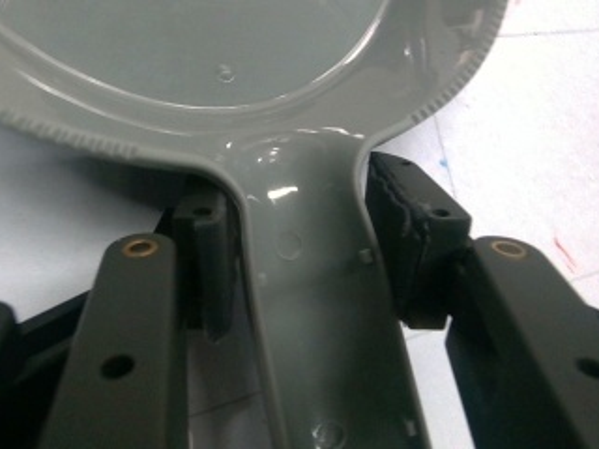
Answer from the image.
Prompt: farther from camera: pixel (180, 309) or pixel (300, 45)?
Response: Of pixel (180, 309) and pixel (300, 45), the one sitting further away is pixel (300, 45).

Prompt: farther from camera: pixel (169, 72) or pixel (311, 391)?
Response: Of pixel (169, 72) and pixel (311, 391), the one sitting further away is pixel (169, 72).

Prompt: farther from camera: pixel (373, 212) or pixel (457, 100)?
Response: Of pixel (373, 212) and pixel (457, 100), the one sitting further away is pixel (457, 100).

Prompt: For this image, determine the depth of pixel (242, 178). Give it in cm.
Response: The distance from the camera to pixel (242, 178) is 9.5 centimetres.

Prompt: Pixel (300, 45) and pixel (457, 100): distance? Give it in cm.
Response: A string stretched from pixel (300, 45) to pixel (457, 100) would measure 5.9 centimetres.

